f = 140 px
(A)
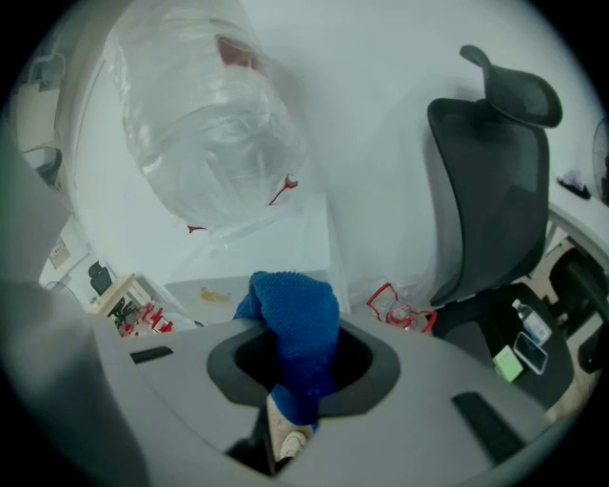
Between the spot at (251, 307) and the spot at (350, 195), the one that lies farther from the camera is the spot at (350, 195).
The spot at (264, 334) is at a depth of 68 mm.
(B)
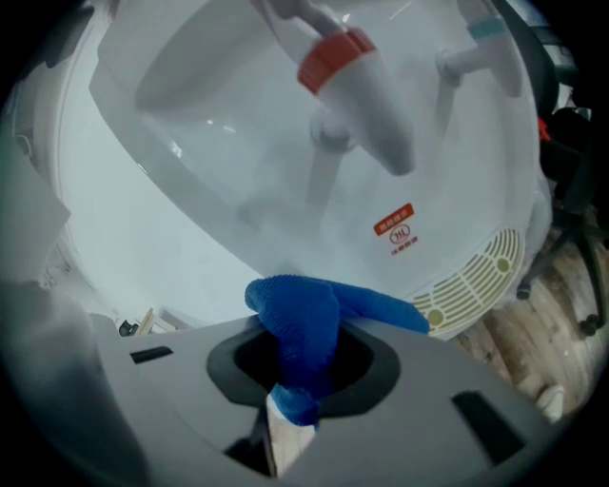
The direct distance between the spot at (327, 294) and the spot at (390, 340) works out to 42 mm.
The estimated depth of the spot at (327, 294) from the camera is 78 mm.
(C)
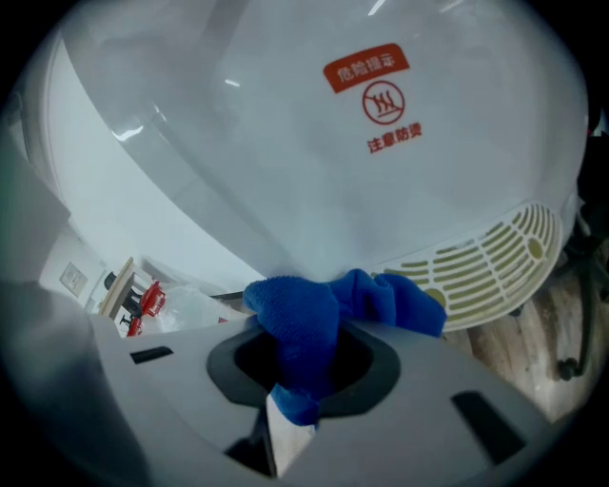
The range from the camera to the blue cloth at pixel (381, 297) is 88 mm.
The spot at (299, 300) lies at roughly 72 mm from the camera.
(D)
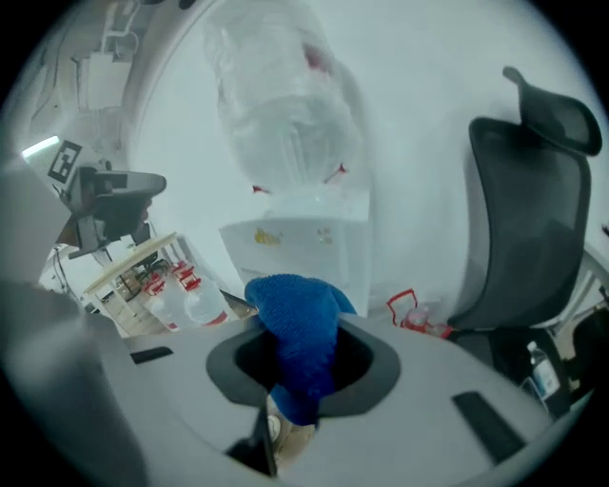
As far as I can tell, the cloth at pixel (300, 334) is 68 mm from the camera.
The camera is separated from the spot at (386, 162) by 309 mm.
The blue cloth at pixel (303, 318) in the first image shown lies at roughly 69 mm from the camera.
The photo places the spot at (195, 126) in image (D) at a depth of 504 mm.
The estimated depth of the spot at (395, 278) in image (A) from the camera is 434 mm.
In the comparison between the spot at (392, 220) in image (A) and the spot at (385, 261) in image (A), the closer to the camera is the spot at (392, 220) in image (A).
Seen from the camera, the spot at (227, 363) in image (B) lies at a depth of 44 mm.
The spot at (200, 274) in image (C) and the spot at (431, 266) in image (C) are 919 mm apart.
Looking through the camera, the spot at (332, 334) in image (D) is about 73 mm away.
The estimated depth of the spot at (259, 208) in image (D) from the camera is 549 mm.
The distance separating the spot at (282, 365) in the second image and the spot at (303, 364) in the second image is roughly 14 mm.
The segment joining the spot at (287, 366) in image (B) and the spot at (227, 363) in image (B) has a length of 33 mm.
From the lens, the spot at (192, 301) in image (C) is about 457 mm away.
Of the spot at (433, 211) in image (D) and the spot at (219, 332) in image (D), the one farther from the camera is the spot at (433, 211) in image (D).
